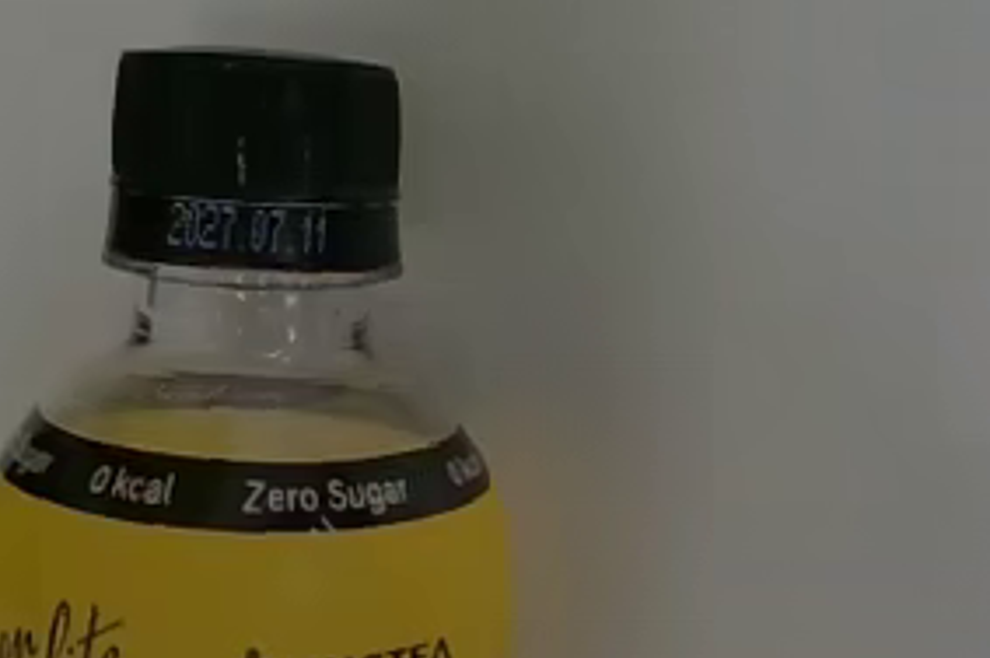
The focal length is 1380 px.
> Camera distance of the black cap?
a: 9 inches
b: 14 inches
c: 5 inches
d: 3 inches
c
